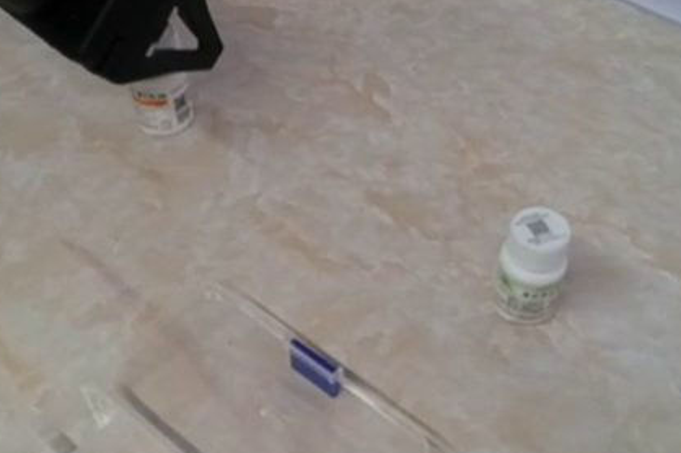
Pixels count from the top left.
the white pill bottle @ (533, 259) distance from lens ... 0.337 m
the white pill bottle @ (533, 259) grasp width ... 0.029 m
